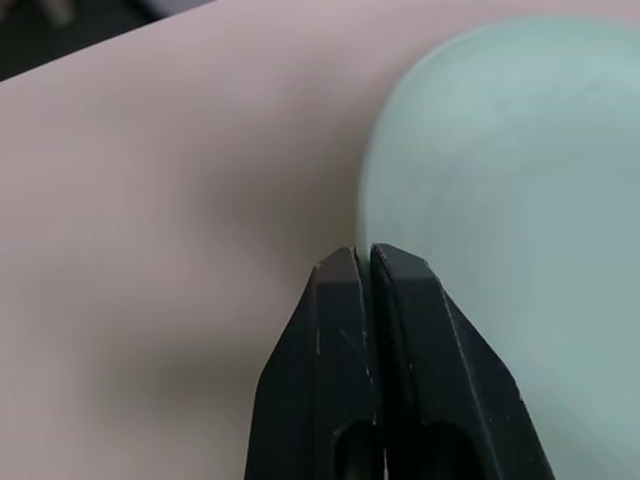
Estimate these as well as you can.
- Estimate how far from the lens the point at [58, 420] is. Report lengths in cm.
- Around 11.3 centimeters.
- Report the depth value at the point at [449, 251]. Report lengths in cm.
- Around 13.1 centimeters.
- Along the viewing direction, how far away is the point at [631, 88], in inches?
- Around 6.8 inches.
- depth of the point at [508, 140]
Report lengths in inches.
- Around 6.1 inches.
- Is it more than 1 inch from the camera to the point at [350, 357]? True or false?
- True.
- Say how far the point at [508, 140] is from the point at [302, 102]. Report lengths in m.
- Around 0.068 meters.
